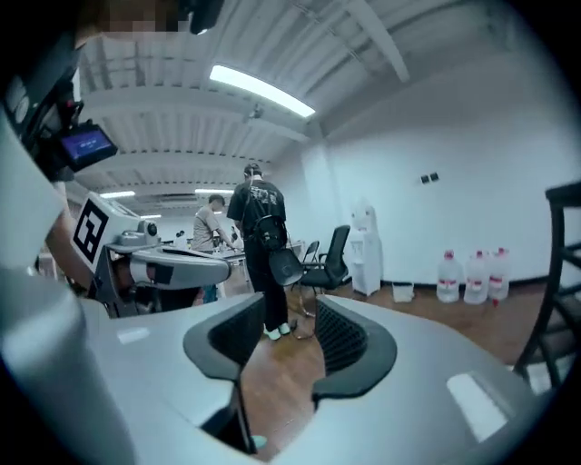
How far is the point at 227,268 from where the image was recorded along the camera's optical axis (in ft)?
0.46

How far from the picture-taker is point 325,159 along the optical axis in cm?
210.1

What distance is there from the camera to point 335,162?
2124 mm

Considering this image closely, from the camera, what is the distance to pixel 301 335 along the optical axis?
3.569 feet

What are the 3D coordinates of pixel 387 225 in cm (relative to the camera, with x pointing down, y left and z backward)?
(-5.8, -131.7, -164.7)

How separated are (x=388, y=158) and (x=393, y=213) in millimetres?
755

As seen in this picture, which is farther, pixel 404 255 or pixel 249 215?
pixel 404 255

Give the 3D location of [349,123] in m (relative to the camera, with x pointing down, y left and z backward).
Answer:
(-1.717, -0.964, -1.800)

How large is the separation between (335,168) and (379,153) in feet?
2.41

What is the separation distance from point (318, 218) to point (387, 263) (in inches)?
50.75

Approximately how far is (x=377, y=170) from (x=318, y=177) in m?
0.95

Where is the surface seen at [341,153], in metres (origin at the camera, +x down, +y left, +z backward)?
(-1.267, -0.845, -2.016)

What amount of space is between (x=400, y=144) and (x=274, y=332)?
2.60m

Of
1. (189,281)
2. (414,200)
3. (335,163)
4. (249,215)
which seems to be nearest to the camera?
(189,281)

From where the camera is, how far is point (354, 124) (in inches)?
68.83

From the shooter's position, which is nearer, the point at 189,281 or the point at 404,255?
the point at 189,281

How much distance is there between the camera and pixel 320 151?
2.13 m

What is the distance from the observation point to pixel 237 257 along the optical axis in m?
1.93

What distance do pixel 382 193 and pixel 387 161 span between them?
457mm

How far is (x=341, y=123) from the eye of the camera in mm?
1894

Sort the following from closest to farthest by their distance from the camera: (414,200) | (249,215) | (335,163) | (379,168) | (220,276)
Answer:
(220,276) < (249,215) < (414,200) < (379,168) < (335,163)

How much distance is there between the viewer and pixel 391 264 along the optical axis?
5.321 feet
